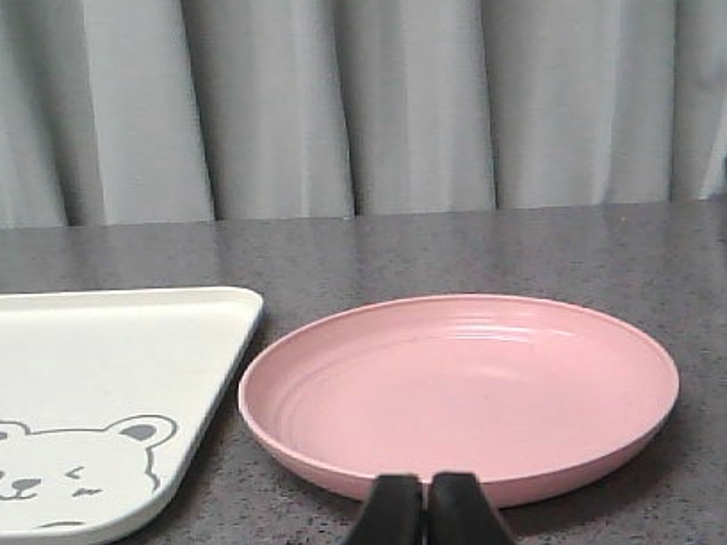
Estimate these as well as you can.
**In the left-right direction, how far is the tray at 29,421 from the fingers, in cm? No need to be exact. Use signs: + is right.**
-19

**The plate at 531,394 — depth, in cm? No need to be exact.**
43

**What's the along-axis gap between the gripper tips and the tray at 29,421, in cm? No need to be exact.**
28

**how far sideways is the plate at 531,394 from the tool tip
Measure in cm. No need to be exact. Positive means right.**
5

